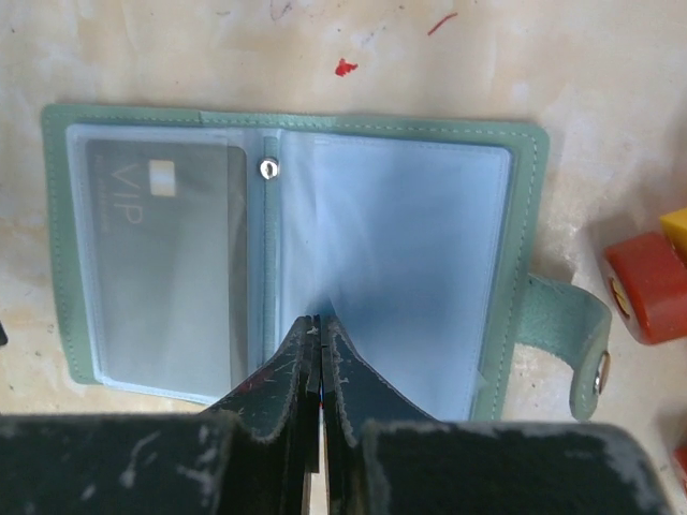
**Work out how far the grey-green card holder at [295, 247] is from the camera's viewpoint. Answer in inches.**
6 in.

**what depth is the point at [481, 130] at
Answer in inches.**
5 in.

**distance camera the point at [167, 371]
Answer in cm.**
16 cm.

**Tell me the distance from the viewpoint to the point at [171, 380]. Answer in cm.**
16 cm.

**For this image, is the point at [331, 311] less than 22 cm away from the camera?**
Yes.

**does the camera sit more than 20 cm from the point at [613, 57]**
No.

